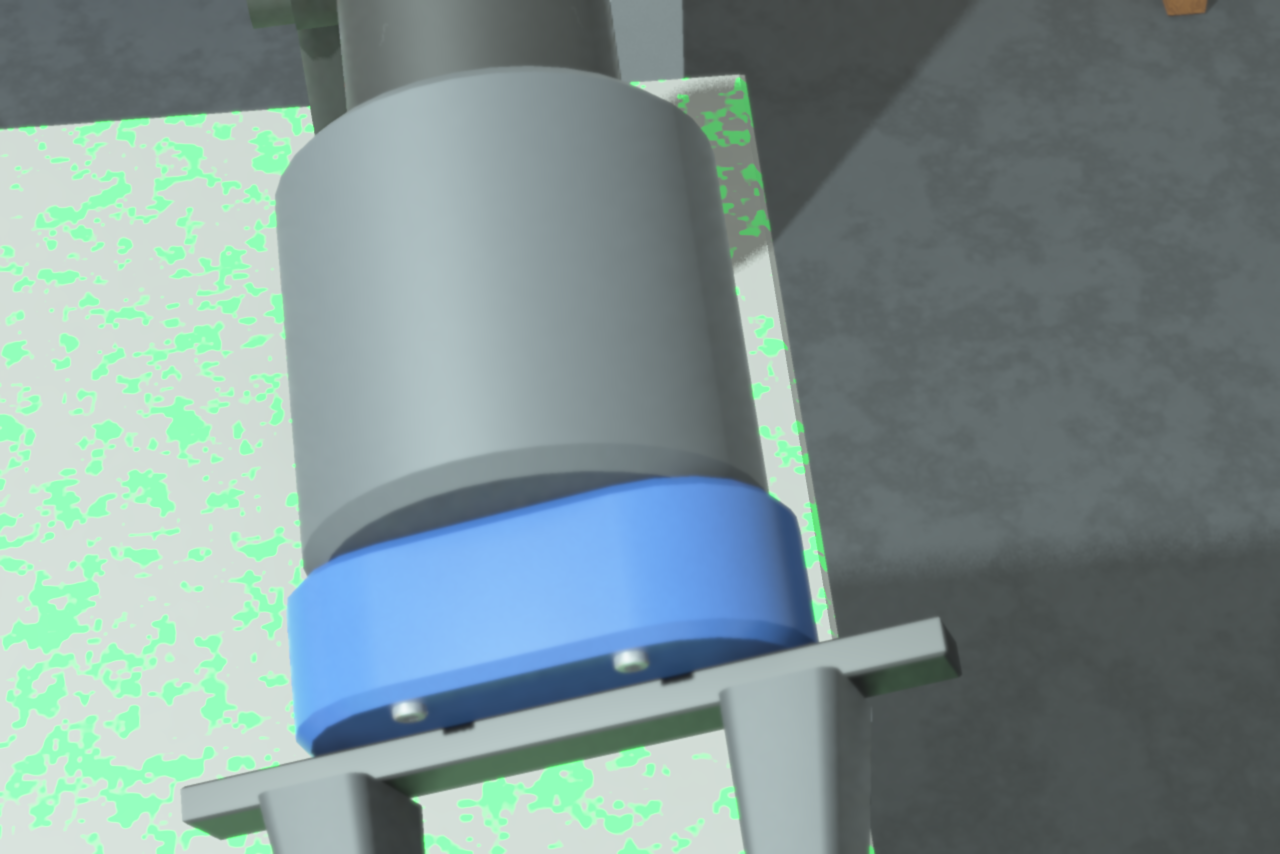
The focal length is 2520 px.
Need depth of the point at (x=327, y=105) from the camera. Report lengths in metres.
0.624
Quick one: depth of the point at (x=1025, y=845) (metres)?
1.568
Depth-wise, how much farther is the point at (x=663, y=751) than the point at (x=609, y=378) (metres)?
0.277
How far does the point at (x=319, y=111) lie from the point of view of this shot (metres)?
0.630
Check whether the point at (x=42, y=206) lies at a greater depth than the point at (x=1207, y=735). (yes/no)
No
